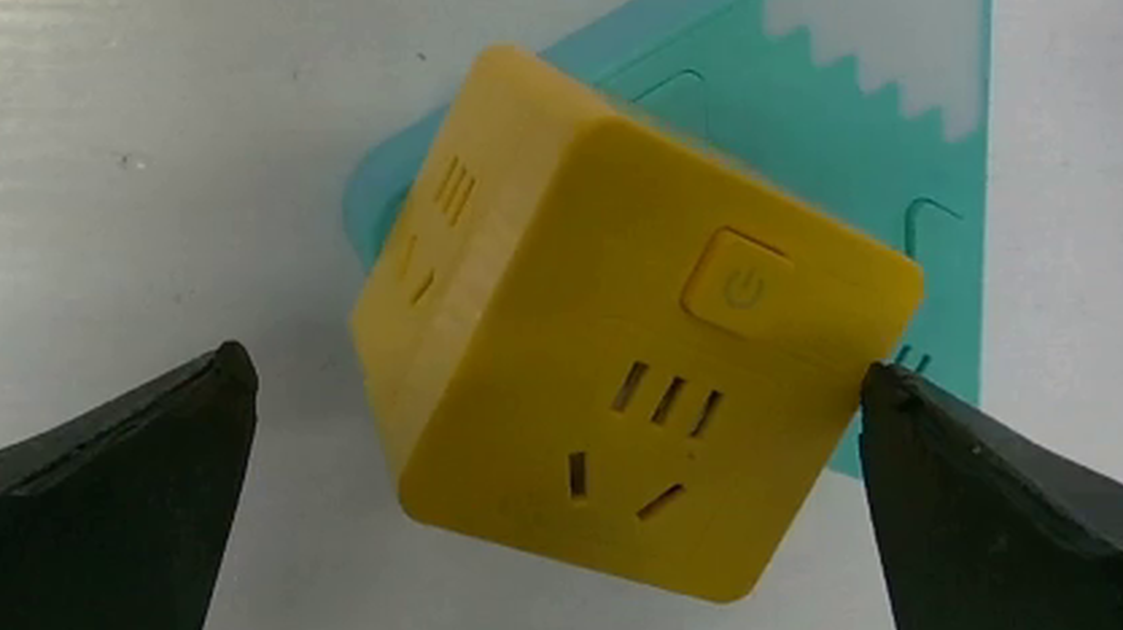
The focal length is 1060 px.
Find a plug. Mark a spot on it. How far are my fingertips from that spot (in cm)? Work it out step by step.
Where the fingertips would meet: at (554, 382), depth ≈ 14.9 cm
Plug: at (620, 343), depth ≈ 13.7 cm
Forward = object depth − fingertip depth = 13.7 − 14.9 = -1.2 cm
Right of the fingertips ≈ 0.9 cm
Down from the fingertips ≈ -0.7 cm
Distance = √(forward² + right² + down²) = √((-1.2)² + 0.9² + (-0.7)²) = 1.7 cm
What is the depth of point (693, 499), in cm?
14.8
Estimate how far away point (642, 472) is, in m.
0.144
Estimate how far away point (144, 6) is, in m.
0.190
